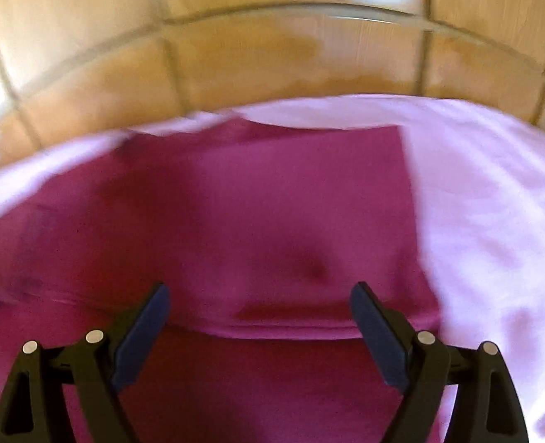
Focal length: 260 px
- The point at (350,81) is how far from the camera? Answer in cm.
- roughly 31.0cm
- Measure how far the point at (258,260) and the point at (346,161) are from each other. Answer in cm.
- roughly 9.2cm
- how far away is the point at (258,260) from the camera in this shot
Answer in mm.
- roughly 146mm
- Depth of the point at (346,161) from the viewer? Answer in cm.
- roughly 17.1cm
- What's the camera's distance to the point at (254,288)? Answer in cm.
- roughly 13.8cm
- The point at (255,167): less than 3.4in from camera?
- no
